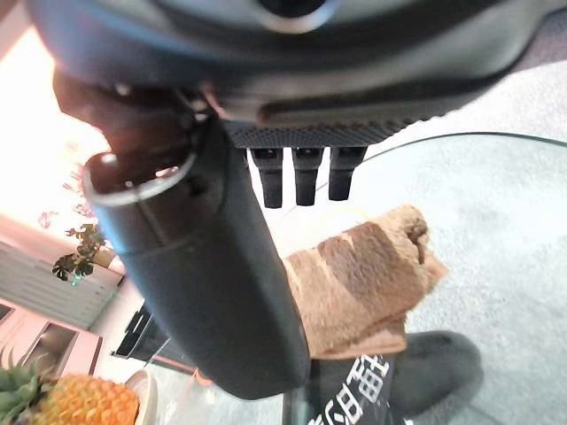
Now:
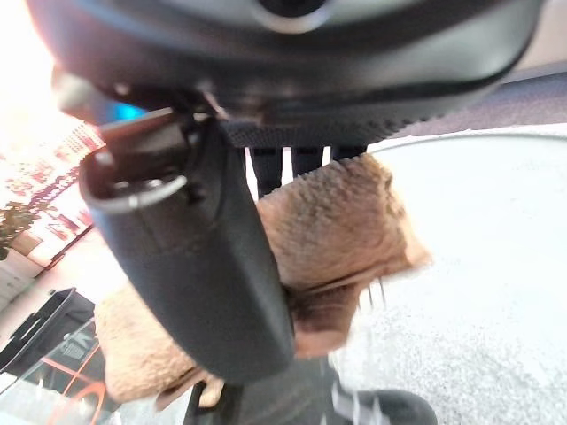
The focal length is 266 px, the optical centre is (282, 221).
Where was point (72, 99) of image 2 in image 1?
on the gripper
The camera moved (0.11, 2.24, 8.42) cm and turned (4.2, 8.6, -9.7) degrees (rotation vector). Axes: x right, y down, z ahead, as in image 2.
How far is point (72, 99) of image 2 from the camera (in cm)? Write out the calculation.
Same point in image 1: it moves with the camera, so can't triangulate
Depth ~ 4.9 cm
